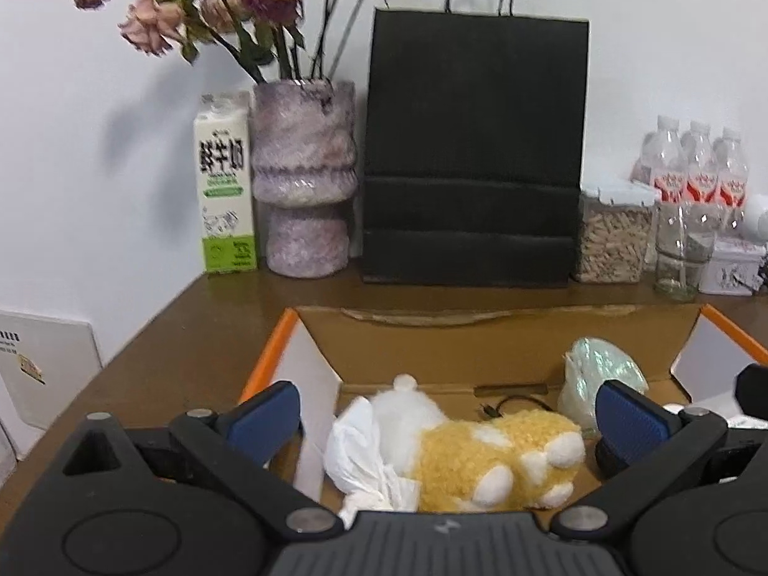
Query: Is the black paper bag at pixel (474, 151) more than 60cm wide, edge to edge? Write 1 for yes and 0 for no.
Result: 0
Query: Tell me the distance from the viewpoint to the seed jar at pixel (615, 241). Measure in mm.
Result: 563
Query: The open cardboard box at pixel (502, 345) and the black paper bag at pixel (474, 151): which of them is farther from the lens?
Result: black paper bag
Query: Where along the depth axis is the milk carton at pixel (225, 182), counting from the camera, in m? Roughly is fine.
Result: 0.53
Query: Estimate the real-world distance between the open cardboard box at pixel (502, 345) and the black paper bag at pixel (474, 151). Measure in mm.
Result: 263
